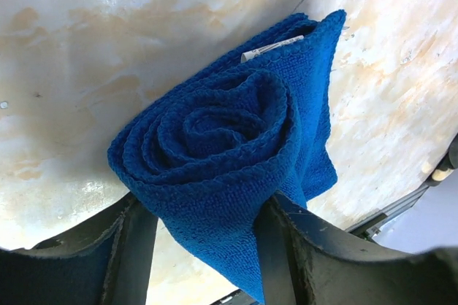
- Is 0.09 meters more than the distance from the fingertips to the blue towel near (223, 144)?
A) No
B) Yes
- B)
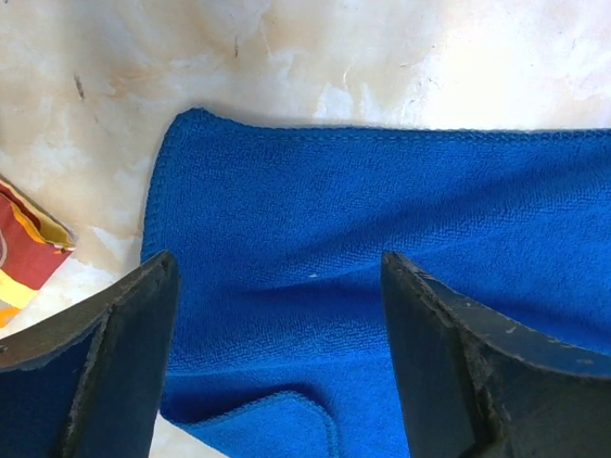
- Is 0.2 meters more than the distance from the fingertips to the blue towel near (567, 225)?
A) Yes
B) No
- A)
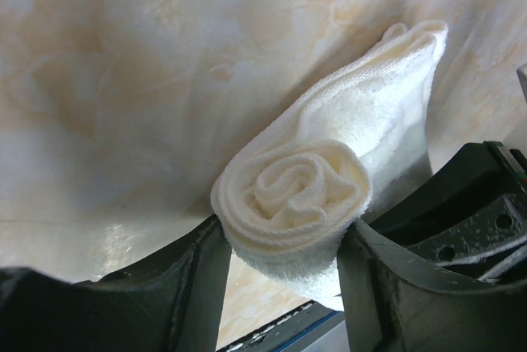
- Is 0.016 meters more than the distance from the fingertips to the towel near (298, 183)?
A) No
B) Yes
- A)
